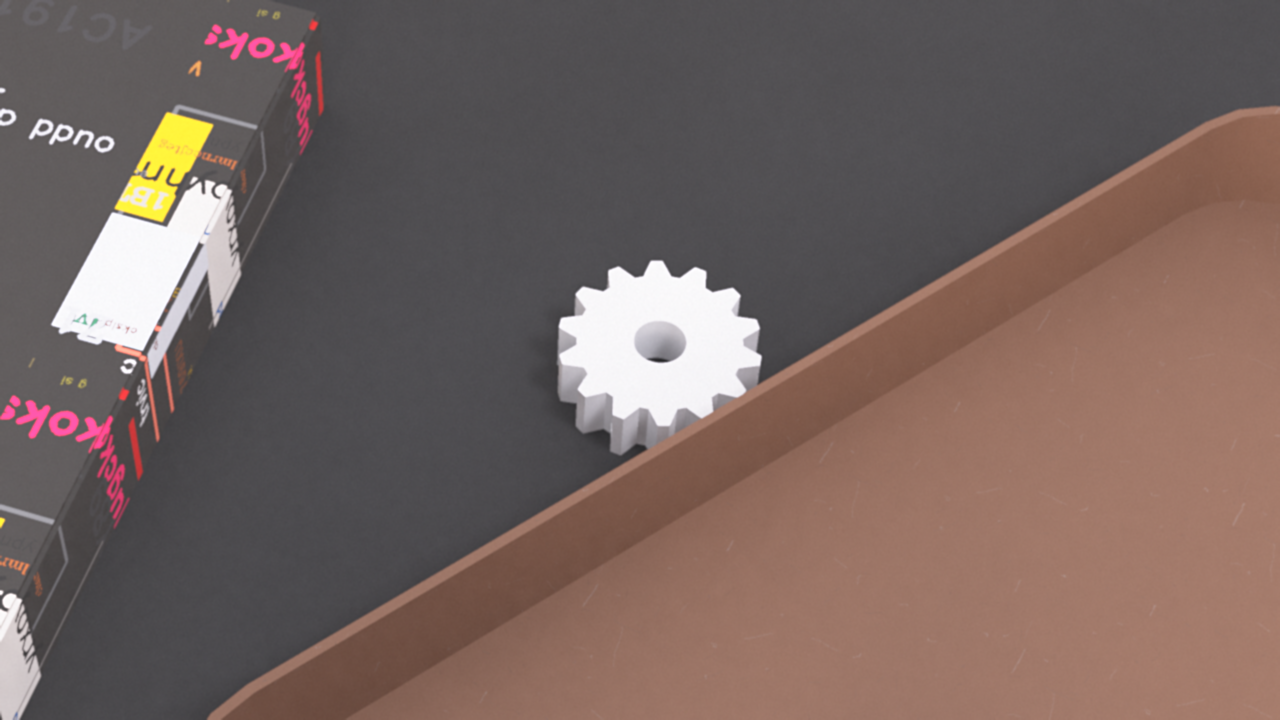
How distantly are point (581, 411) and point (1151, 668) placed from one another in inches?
4.80

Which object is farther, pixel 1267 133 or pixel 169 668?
pixel 1267 133

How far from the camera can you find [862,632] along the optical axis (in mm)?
525

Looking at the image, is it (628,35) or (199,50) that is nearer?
(199,50)

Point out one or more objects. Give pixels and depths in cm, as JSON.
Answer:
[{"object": "gear", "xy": [644, 332], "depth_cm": 55.6}]

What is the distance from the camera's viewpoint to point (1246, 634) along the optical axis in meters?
0.53

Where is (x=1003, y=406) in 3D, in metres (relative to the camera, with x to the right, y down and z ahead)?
(0.074, 0.009, 0.558)

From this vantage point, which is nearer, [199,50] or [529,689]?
[529,689]

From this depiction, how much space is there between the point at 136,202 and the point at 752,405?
13.0cm

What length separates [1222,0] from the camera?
63.3 centimetres

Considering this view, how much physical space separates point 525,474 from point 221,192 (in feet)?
0.27

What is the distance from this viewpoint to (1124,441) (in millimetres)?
555

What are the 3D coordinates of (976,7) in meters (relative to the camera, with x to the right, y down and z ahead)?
(0.077, -0.081, 0.628)

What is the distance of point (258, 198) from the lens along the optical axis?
0.57 metres

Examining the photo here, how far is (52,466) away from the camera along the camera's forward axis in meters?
0.51

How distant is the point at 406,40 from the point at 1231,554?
0.21 meters

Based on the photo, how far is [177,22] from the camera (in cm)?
57.4

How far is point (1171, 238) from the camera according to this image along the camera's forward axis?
0.59 meters
